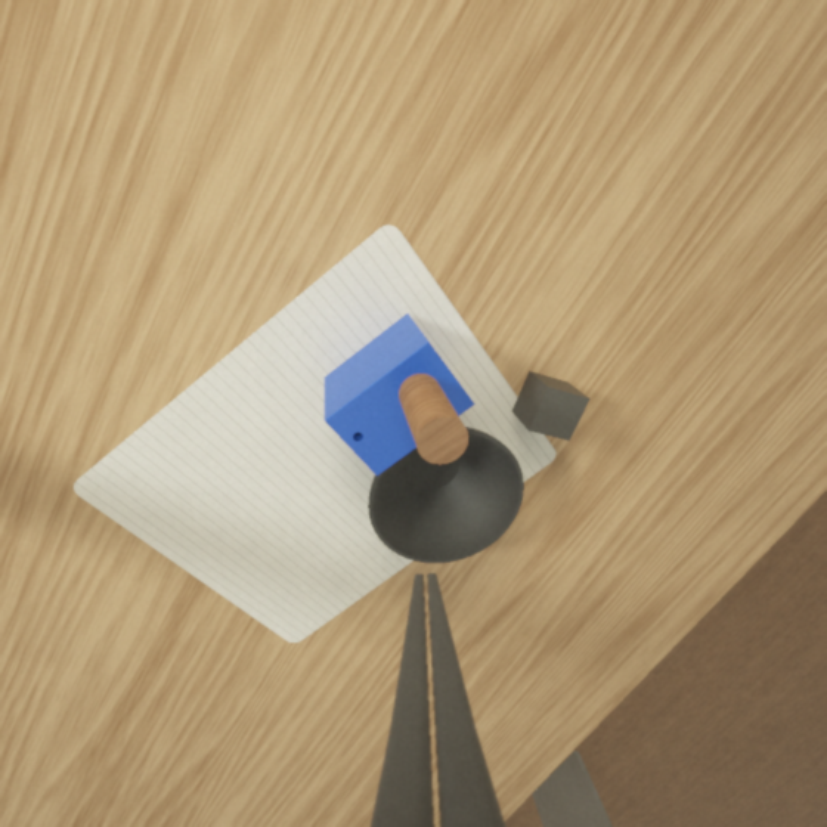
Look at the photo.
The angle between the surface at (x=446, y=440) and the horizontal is 0 deg.
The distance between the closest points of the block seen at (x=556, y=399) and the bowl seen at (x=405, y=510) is 2.2 centimeters.
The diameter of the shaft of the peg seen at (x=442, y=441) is 2.5 centimeters.
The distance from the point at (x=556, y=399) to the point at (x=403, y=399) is 13.8 centimeters.
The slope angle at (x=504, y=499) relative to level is 65 deg.
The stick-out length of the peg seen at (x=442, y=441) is 6.2 centimeters.
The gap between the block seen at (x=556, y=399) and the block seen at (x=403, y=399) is 6.6 centimeters.
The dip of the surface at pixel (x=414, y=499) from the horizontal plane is 44 deg.
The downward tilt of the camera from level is 64 deg.
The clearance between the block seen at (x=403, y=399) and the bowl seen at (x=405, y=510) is 0.7 centimeters.
